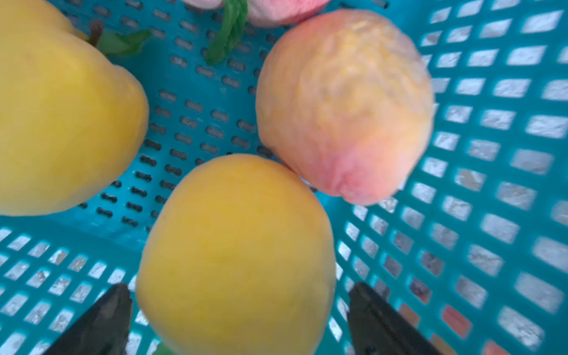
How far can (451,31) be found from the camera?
12.6 centimetres

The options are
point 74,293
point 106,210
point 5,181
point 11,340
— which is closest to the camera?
point 5,181

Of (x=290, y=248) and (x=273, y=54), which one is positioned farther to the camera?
(x=273, y=54)

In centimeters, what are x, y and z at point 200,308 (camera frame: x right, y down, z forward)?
(-2.5, 3.5, 7.9)

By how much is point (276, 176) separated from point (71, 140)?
0.227 feet

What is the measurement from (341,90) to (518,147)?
0.058m

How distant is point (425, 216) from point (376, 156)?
1.72 inches

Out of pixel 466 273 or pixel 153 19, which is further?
pixel 153 19

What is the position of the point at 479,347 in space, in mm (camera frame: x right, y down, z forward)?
(55, 46, 96)

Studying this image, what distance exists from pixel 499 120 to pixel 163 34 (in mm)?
147

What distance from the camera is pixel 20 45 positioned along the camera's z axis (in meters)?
0.067

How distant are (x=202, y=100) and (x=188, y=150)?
0.088ft

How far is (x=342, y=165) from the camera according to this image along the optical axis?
0.296 feet

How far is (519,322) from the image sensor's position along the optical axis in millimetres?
90

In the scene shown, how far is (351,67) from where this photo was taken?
0.087 m

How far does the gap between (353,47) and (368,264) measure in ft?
0.302

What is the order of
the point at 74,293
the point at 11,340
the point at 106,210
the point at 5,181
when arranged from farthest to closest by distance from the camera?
the point at 106,210, the point at 74,293, the point at 11,340, the point at 5,181

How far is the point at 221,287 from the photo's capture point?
0.259ft

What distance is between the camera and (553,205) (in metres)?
0.087

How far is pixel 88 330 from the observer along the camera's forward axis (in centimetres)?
7.0

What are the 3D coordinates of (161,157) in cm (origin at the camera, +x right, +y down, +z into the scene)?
(-6.8, -1.0, 14.2)

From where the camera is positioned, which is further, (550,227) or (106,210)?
(106,210)

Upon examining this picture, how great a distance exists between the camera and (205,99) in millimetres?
139
